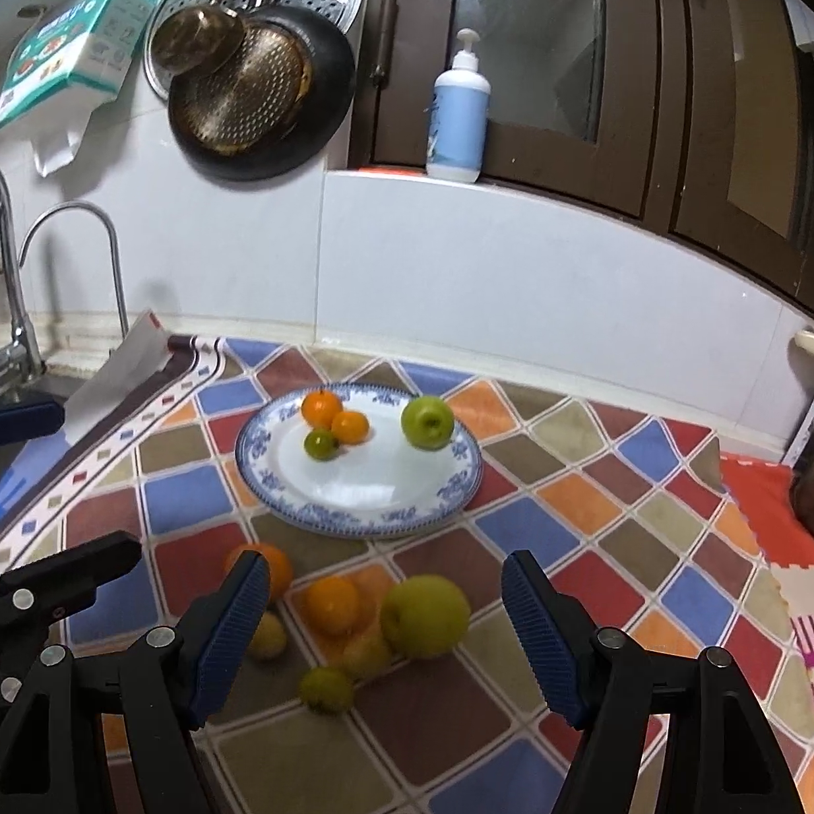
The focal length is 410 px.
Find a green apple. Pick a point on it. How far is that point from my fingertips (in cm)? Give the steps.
Where the fingertips would meet: at (389, 556), depth ≈ 12.9 cm
Green apple: at (427, 421), depth ≈ 36.2 cm
Forward = object depth − fingertip depth = 36.2 − 12.9 = 23.3 cm
Right of the fingertips ≈ 3.6 cm
Down from the fingertips ≈ -5.7 cm
Distance = √(forward² + right² + down²) = √(23.3² + 3.6² + (-5.7)²) = 24.3 cm
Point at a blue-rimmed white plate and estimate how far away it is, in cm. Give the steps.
Position in the image: (365, 471)
Opposite edges: (235, 457), (481, 465)
Size in pixels = √((481 − 235)² + (465 − 457)²) = 246 px
True size ≈ 21.3 cm
Distance = focal length × true size ÷ size in pixels = 410 × 21.3 ÷ 246 = 35.5 cm
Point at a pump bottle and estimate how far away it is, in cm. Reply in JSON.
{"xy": [458, 117], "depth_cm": 30.6}
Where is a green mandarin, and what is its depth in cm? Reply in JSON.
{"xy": [320, 444], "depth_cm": 34.3}
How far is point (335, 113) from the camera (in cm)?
30.6
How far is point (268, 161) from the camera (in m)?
0.337
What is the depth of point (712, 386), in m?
0.396
